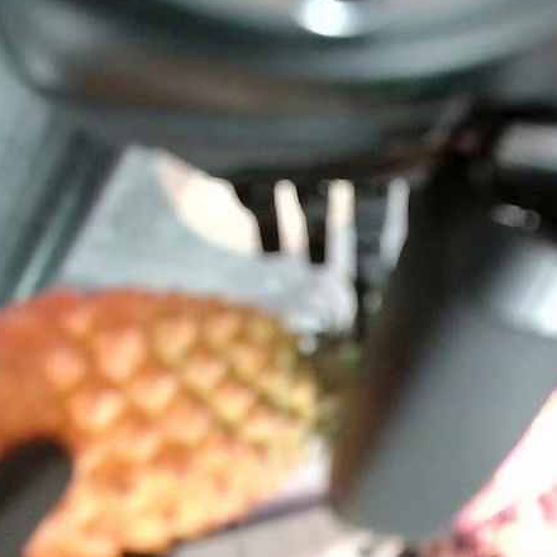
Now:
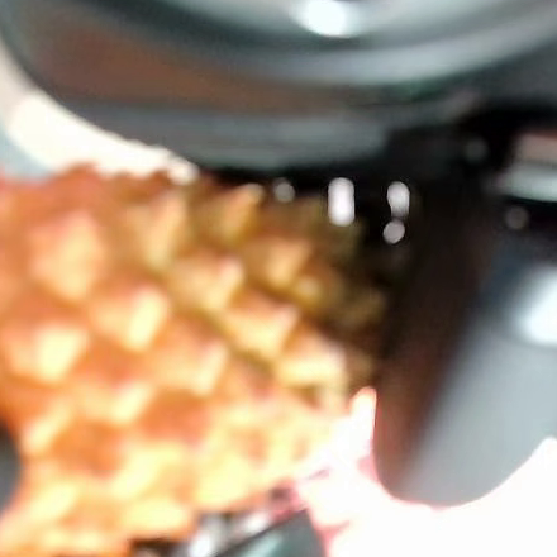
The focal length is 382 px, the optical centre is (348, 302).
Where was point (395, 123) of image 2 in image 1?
on the gripper
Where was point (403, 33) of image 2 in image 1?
moved
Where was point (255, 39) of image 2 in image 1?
on the gripper
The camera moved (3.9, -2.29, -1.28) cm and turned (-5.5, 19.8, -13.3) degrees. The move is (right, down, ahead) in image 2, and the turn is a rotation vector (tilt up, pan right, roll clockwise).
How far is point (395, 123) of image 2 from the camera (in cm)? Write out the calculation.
In image 1: it moves with the camera, so can't triangulate
Depth ≈ 5.0 cm
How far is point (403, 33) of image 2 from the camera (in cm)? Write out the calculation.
In image 1: it moved, so can't triangulate
Depth ≈ 4.1 cm
